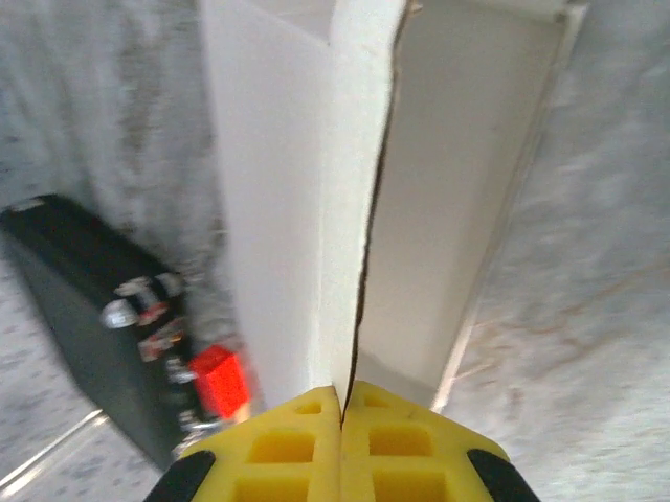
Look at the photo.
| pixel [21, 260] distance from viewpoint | 0.388 meters |
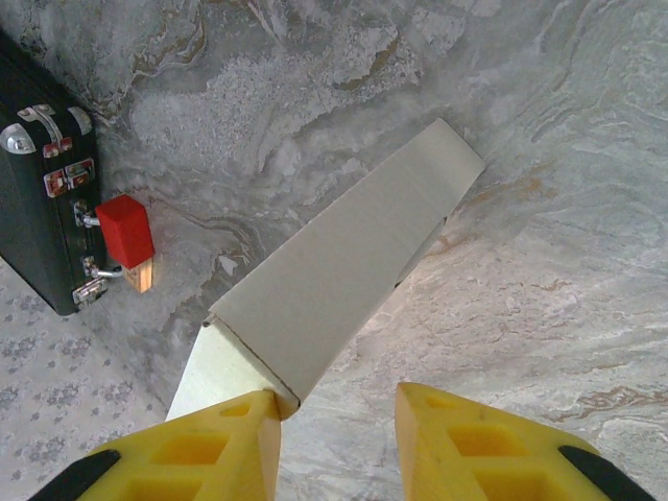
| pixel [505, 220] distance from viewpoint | 0.176 meters |
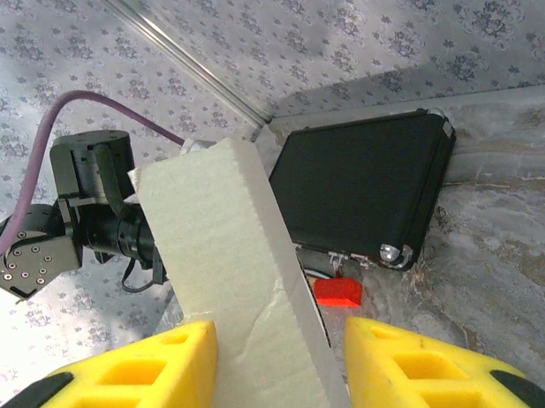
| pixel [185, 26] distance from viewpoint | 0.708 meters |
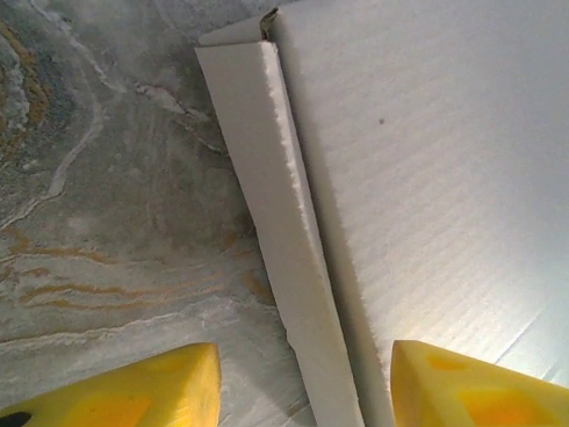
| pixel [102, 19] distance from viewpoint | 0.089 meters |
